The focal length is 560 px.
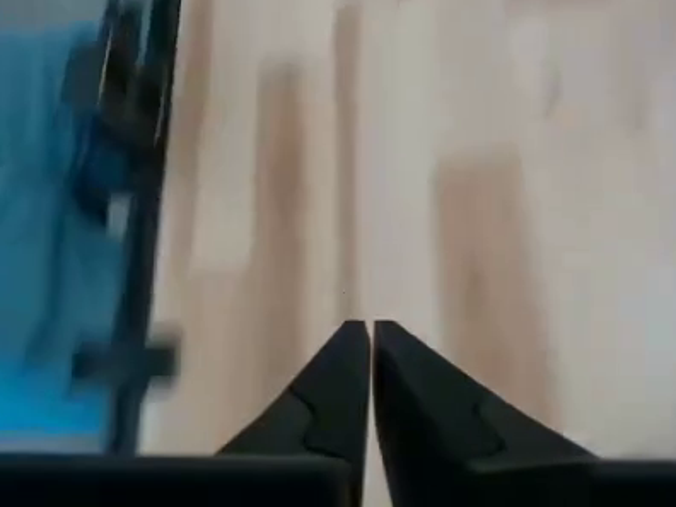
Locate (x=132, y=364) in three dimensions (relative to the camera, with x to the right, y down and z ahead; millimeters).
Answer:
(-96, 52, 256)

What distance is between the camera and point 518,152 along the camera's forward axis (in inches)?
9.32

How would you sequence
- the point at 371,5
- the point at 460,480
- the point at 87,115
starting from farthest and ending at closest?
1. the point at 371,5
2. the point at 87,115
3. the point at 460,480

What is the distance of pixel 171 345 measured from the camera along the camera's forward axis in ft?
0.84

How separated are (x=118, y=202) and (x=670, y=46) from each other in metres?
0.27

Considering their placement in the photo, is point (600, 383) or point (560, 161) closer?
point (600, 383)

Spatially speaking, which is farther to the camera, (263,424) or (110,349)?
(110,349)

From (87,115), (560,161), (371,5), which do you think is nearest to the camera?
(560,161)

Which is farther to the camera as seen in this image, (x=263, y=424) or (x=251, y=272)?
(x=251, y=272)

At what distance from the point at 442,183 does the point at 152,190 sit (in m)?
0.15

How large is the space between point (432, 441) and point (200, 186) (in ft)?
0.77

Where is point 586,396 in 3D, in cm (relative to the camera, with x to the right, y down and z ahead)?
(8.9, 5.1, 20.1)

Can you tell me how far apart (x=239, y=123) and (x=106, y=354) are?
13.1 cm

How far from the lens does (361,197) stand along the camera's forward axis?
0.25 meters

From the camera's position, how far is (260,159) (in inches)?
10.77

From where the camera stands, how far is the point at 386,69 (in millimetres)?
269

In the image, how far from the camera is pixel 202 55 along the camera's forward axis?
1.006 ft

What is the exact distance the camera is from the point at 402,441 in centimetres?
8.1

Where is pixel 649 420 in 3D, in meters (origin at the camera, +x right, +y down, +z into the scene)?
(0.107, 0.057, 0.194)

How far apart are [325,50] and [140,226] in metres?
0.13

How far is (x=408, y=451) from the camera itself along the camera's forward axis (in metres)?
0.08

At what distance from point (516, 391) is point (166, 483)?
0.19m

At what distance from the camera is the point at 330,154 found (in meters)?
0.26
